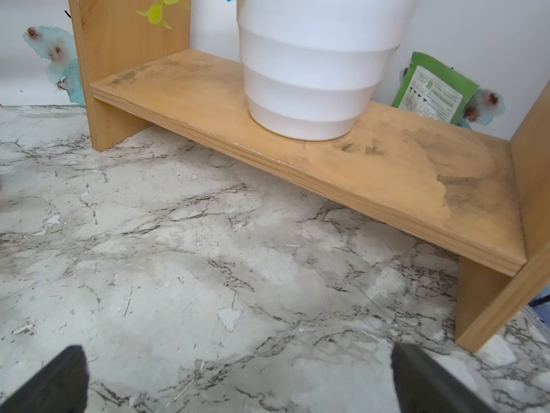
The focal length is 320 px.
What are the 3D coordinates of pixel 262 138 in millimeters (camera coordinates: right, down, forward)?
(-11, -50, 244)

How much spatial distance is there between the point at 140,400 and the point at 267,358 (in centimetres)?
7.6

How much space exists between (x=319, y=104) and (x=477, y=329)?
0.17 meters

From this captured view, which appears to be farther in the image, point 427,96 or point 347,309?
point 427,96

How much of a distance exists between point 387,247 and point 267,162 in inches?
5.33

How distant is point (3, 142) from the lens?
304 mm

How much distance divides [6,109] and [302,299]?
410 mm

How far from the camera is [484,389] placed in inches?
8.68

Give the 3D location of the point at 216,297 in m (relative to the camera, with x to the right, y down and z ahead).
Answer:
(-0.043, 0.059, 0.226)

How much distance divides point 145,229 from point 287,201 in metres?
0.14

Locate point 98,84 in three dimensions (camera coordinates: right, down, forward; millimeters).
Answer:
(-166, -107, 274)

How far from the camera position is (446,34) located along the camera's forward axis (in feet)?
1.24

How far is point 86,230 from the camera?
0.24 metres

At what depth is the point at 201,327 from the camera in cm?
20.8

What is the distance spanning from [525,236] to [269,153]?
157mm

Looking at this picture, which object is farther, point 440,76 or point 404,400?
point 440,76

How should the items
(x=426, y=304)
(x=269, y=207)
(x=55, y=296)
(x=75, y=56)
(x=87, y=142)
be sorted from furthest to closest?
1. (x=75, y=56)
2. (x=87, y=142)
3. (x=269, y=207)
4. (x=426, y=304)
5. (x=55, y=296)

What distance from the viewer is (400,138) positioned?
276mm

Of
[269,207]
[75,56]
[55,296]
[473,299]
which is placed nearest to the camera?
[55,296]

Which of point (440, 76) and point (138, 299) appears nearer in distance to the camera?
point (138, 299)

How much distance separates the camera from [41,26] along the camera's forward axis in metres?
0.34

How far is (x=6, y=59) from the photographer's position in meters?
0.34

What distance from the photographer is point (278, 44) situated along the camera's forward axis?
0.20 meters
